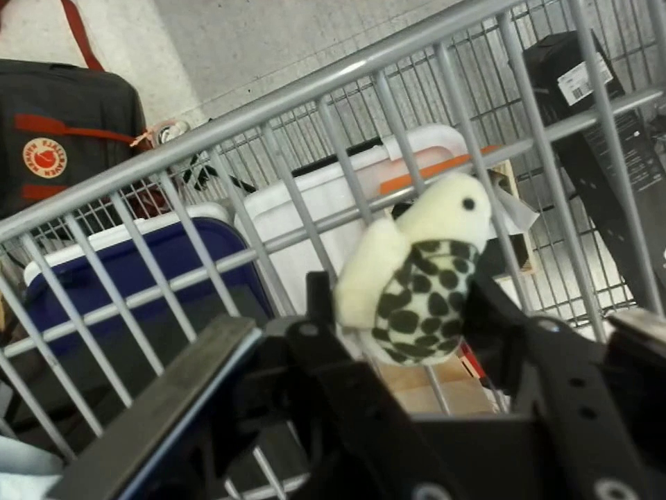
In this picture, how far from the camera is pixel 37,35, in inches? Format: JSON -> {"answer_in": 34}
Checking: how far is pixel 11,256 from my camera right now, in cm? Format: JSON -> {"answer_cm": 96}
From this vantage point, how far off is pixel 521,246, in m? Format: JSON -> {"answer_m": 0.50}
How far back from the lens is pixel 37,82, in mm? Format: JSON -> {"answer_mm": 774}
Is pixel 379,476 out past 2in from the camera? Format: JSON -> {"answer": true}
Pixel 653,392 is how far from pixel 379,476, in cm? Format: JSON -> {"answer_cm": 6}
